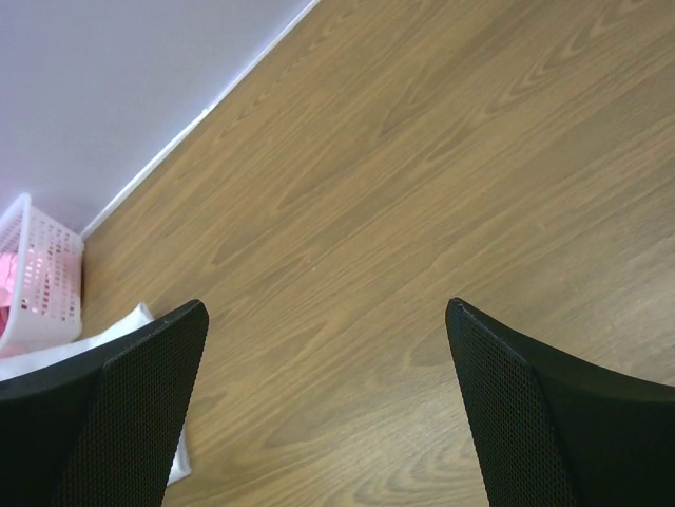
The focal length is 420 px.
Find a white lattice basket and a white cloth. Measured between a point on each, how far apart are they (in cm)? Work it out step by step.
White lattice basket: at (43, 321), depth ≈ 56.5 cm
White cloth: at (19, 364), depth ≈ 57.1 cm
Gap in the image plane ≈ 7.3 cm
Depth gap = 57.1 − 56.5 = 0.6 cm
Total distance = √(gap in the image plane² + depth gap²) = √(7.3² + 0.6²) = 7.3 cm
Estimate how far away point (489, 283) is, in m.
0.291
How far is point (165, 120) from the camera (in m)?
0.607
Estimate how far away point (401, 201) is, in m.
0.354
